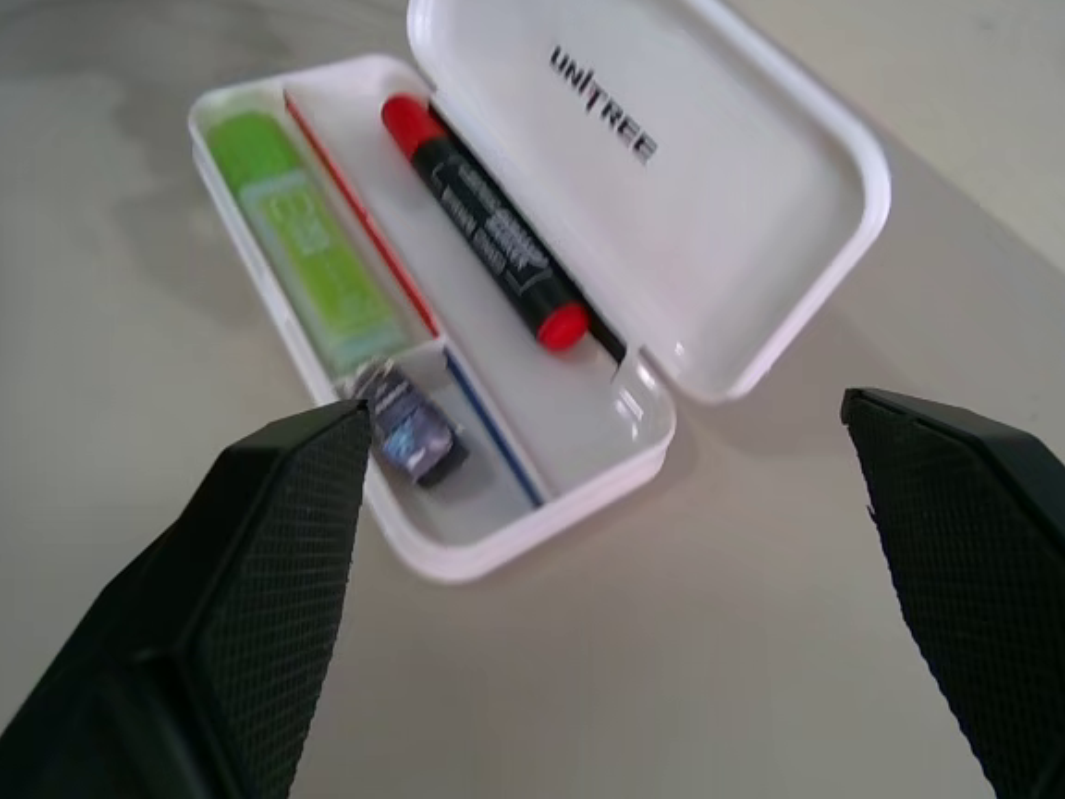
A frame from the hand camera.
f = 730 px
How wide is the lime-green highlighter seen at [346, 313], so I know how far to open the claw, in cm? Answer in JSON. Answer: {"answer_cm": 2.3}
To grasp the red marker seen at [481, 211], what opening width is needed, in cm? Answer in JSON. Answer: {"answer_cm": 1.9}
